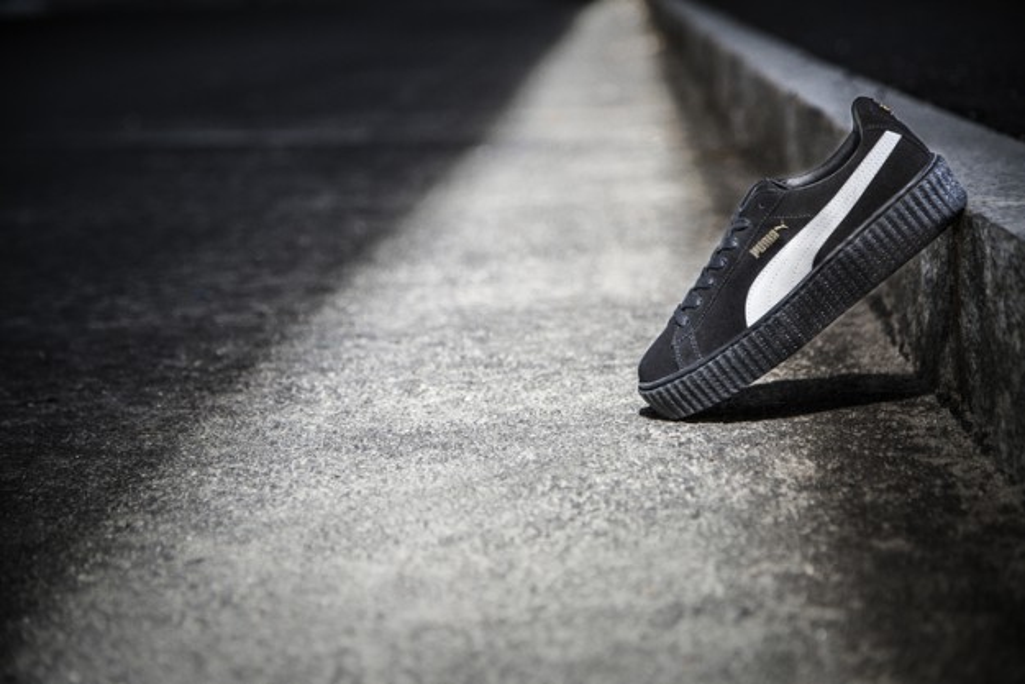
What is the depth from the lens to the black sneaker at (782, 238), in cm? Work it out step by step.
Edges: (637, 389), (924, 143)
Actual size across the view: about 28.2 cm
Size in the image = sqrt((924 - 637)^2 + (389 - 143)^2) = 378 px
Focal length: about 3750 px
Distance from the camera = focal length * actual size / size in the image = 3750 * 28.2 / 378 = 279.8 cm
